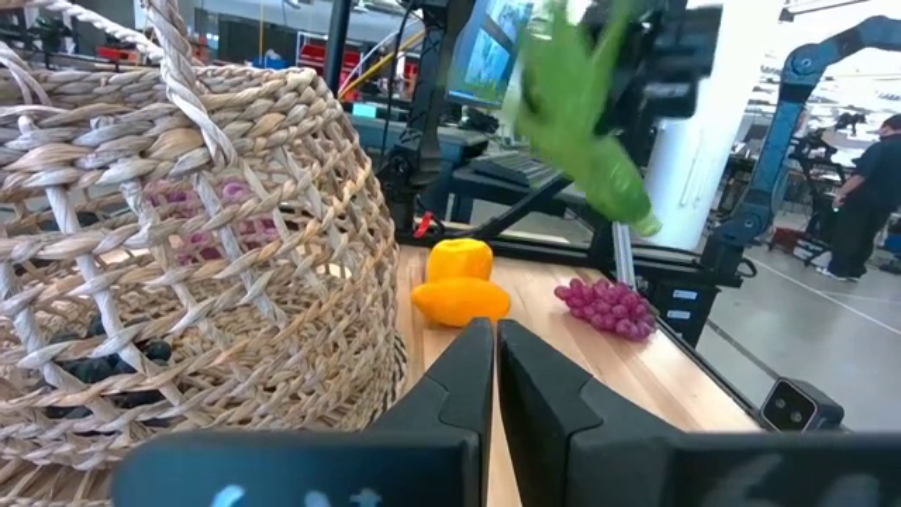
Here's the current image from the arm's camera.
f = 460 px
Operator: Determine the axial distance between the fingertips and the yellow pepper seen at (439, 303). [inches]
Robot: Ignoring sideways offset, the yellow pepper seen at (439, 303) is ahead of the fingertips along the gripper's axis by 11.2 in.
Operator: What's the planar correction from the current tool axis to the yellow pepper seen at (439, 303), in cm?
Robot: The in-plane displacement from the gripper axis to the yellow pepper seen at (439, 303) amounts to 2.5 cm to the left and 12.7 cm down.
